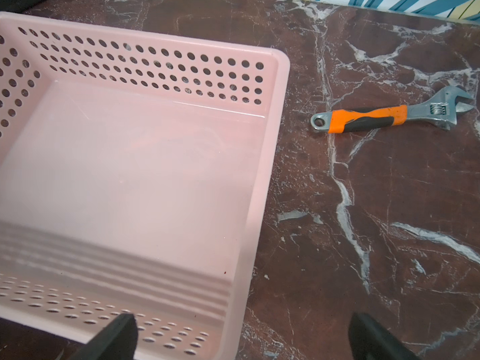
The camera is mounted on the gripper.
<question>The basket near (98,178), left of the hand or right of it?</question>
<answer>left</answer>
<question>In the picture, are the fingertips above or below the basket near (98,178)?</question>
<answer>below</answer>
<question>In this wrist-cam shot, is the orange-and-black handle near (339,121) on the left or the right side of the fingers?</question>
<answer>right</answer>
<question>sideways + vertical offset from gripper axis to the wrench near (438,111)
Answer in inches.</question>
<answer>9.4 inches right / 2.0 inches up</answer>
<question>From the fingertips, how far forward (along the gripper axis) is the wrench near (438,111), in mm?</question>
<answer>approximately 231 millimetres</answer>
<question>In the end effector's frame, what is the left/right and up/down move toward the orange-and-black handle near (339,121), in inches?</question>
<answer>4.6 inches right / 1.6 inches up</answer>
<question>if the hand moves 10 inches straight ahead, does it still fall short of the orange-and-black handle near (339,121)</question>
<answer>no</answer>
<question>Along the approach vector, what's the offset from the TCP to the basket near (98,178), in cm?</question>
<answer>approximately 18.6 centimetres</answer>
